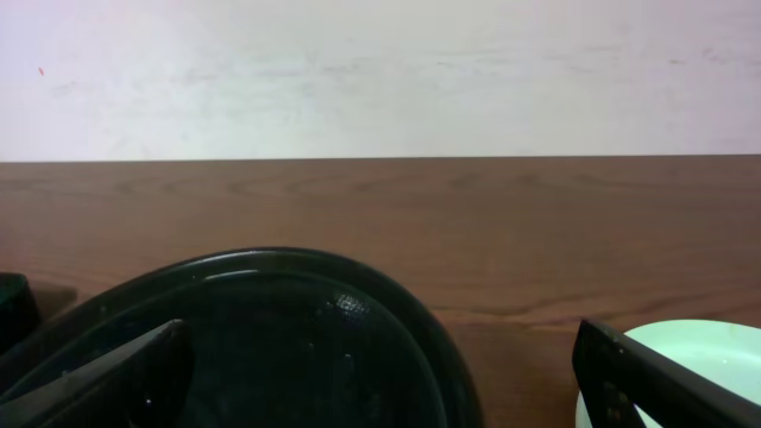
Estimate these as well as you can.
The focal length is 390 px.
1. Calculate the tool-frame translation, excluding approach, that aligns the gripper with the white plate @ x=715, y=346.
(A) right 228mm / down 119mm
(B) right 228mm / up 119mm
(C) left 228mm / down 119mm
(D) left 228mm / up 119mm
(A) right 228mm / down 119mm
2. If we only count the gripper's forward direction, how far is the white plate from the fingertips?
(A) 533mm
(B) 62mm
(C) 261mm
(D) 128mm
(D) 128mm
